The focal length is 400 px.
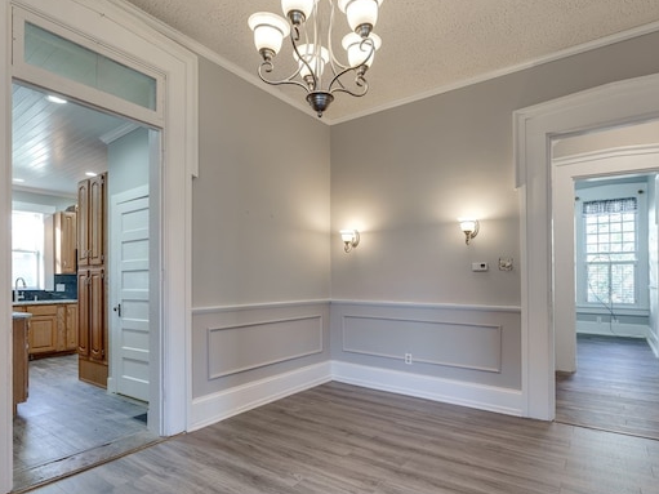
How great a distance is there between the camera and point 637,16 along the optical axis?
9.51ft

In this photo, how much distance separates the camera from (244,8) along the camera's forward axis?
2.83m

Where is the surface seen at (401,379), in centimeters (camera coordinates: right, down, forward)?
(76, 140, 413)

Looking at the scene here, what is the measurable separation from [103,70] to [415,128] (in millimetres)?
2827

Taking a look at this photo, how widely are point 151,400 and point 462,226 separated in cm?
305

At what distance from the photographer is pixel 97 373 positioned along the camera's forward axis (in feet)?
14.8

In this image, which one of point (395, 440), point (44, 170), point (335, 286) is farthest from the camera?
point (44, 170)

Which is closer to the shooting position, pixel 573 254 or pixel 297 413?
pixel 297 413

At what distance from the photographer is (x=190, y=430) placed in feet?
10.1

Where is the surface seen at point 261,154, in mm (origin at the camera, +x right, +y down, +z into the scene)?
(-666, -902, 3897)

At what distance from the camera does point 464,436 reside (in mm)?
2995

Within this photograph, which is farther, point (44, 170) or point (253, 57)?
point (44, 170)

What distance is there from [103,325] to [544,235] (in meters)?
4.56

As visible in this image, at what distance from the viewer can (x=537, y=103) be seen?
3478mm

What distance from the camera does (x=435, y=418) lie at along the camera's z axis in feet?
11.1

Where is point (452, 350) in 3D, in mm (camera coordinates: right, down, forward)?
(1200, 1013, 3844)

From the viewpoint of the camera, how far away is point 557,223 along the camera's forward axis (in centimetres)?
522

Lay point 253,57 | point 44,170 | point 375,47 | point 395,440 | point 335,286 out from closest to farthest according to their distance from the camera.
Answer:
point 375,47 → point 395,440 → point 253,57 → point 335,286 → point 44,170

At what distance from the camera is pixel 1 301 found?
7.14 ft

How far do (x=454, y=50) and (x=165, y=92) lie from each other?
2.36m

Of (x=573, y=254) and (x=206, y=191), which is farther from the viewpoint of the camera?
(x=573, y=254)

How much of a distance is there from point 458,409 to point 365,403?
0.86 m

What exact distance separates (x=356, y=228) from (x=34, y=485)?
344cm
